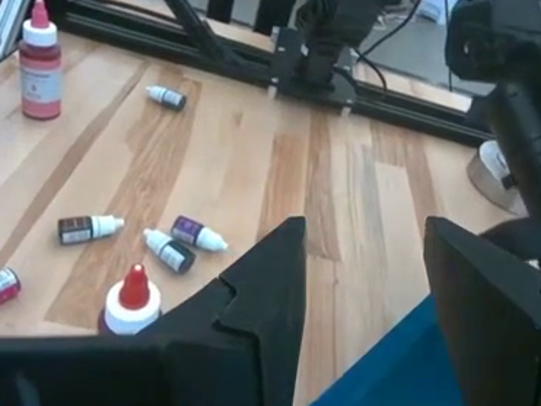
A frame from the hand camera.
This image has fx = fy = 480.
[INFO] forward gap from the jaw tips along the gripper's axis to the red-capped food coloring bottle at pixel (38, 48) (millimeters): 344
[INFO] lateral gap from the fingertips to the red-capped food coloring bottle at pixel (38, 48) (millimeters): 271 to the left
